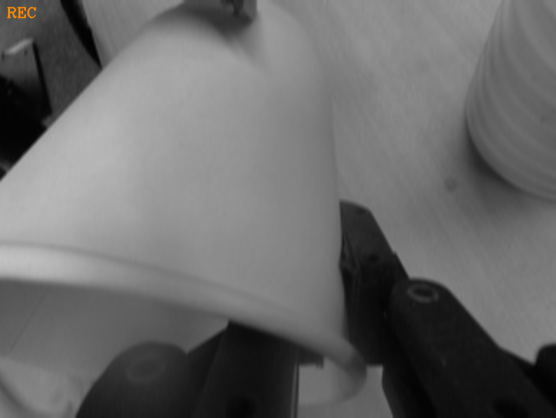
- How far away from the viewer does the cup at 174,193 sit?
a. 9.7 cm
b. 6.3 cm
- b
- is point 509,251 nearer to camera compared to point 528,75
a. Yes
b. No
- b
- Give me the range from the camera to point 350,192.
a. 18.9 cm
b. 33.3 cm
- a
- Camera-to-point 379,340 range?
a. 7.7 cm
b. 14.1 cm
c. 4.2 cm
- a
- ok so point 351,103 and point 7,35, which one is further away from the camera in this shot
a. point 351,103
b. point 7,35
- b
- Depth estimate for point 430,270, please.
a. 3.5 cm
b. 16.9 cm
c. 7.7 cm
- b
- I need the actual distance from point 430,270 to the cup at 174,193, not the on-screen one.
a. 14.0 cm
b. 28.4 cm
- a
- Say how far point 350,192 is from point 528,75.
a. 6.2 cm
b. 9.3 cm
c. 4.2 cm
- b
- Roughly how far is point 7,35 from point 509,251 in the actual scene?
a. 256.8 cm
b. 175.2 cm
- b
